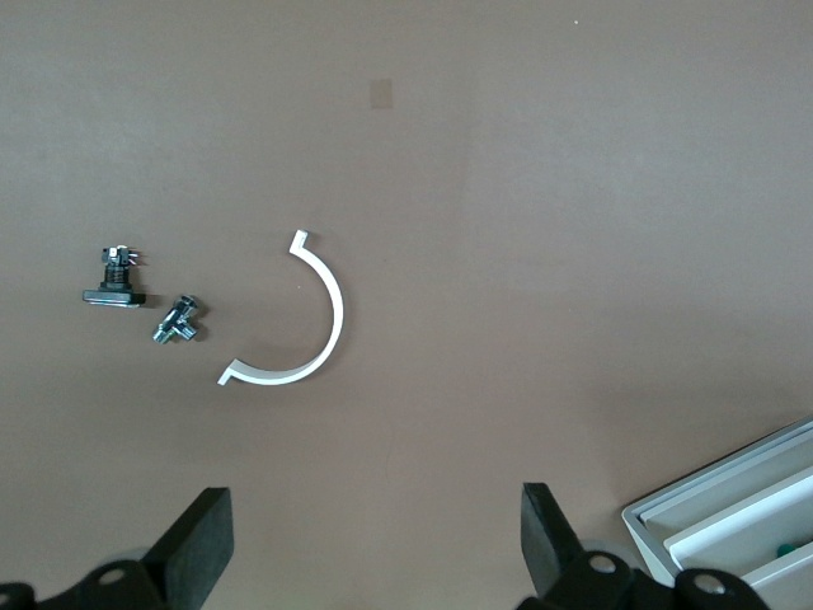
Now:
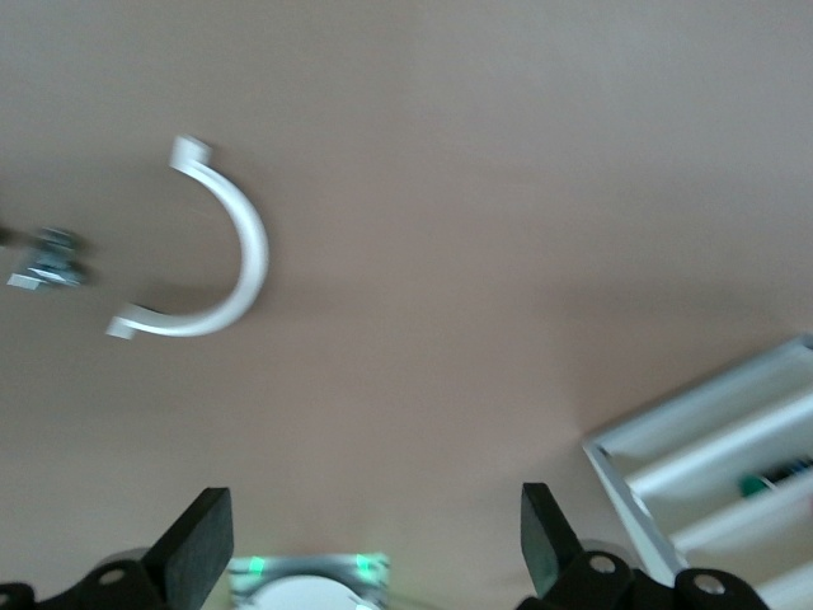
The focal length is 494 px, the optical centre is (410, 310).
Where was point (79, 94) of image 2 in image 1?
[224, 197]
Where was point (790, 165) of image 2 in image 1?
[780, 261]
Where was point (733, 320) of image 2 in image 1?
[751, 396]
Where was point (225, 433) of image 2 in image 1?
[293, 482]
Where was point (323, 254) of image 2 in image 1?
[392, 323]
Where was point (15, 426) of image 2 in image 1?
[119, 463]
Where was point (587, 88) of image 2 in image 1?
[604, 198]
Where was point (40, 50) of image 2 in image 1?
[205, 168]
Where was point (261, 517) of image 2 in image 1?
[314, 572]
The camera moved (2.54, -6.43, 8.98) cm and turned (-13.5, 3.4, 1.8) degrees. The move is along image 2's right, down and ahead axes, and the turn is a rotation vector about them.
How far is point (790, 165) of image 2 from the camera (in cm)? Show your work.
Same point in image 1: (780, 261)
Lens distortion: small
With the camera's turn undone = (780, 261) rotated by (13.5, -3.4, -1.8) degrees = (751, 131)
Parallax in x = 751 − 790 = -39 px
Pixels from centre = 751 − 410 = 341 px
Depth = (focal length × move right − pixels from centre × move ahead) ÷ parallax = (494 × 2.54 − 341 × 8.98) ÷ (-39) = (1254.76 − 3062.18) ÷ (-39) = -1807.42 ÷ (-39) = 46.3 cm
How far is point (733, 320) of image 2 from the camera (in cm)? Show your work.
Same point in image 1: (751, 396)
Lens distortion: small
With the camera's turn undone = (751, 396) rotated by (13.5, -3.4, -1.8) degrees = (707, 268)
Parallax in y = 268 − 320 = -52 px
Pixels from centre = 268 − 310 = -42 px
Depth = (focal length × move down − pixels from centre × move ahead) ÷ parallax = (494 × (-6.43) − (-42) × 8.98) ÷ (-52) = (-3176.42 − (-377.16)) ÷ (-52) = -2799.26 ÷ (-52) = 53.8 cm
